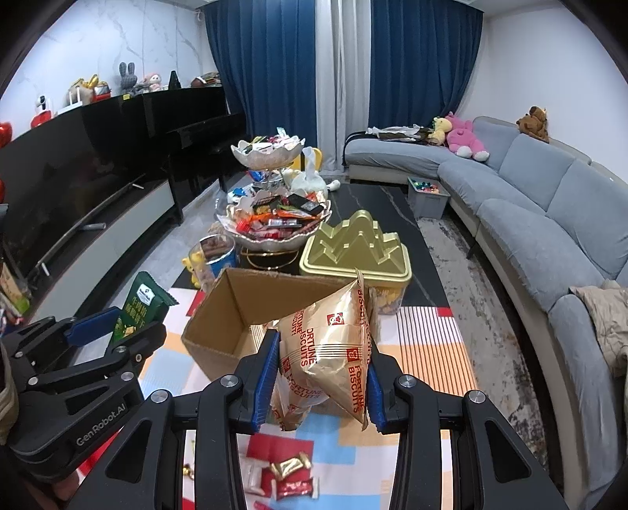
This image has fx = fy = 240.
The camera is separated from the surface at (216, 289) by 33.8 centimetres.
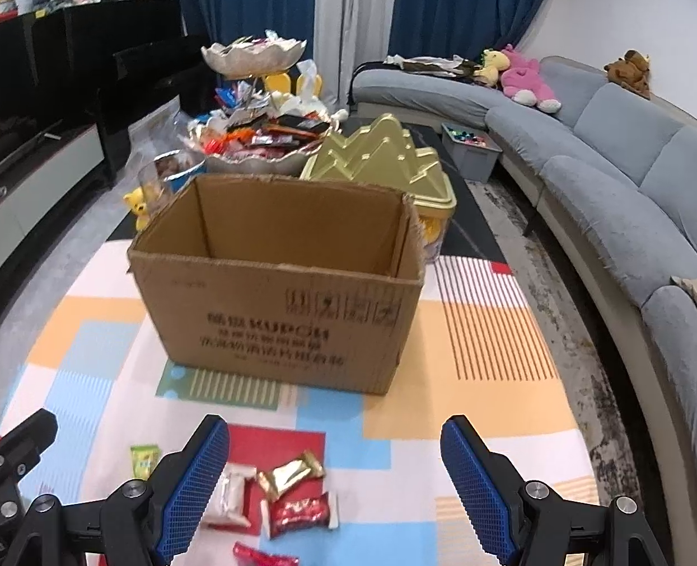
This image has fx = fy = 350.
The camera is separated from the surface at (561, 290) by 110.1 centimetres.
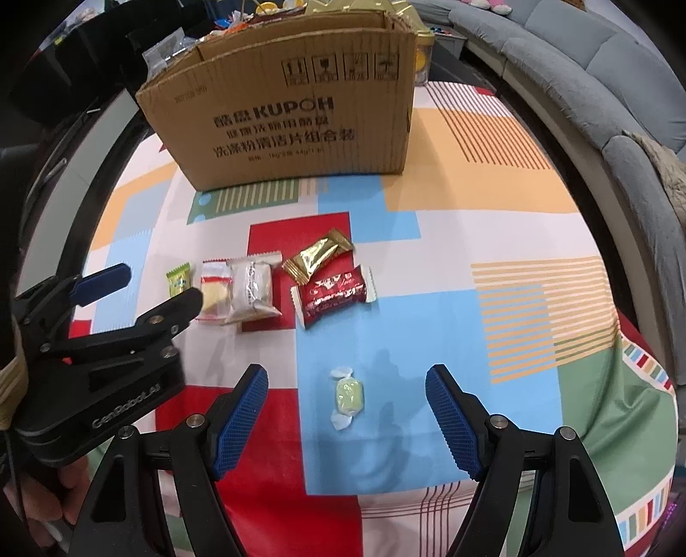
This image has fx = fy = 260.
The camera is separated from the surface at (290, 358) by 19.5 centimetres.
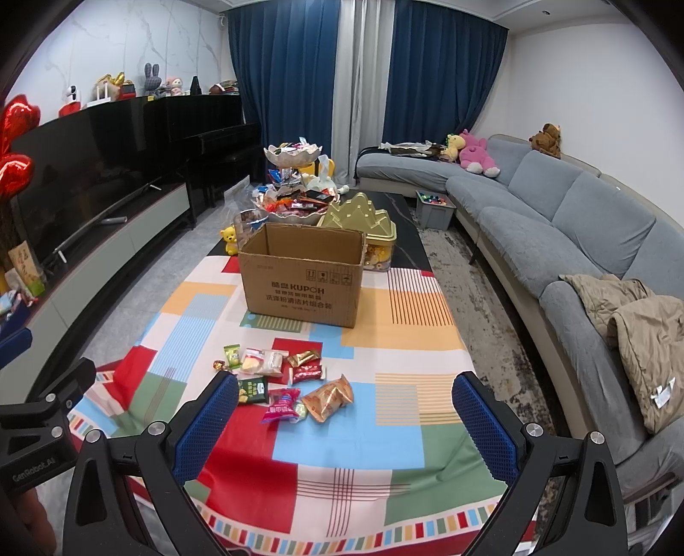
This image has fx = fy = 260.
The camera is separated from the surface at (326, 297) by 48.4 centimetres.
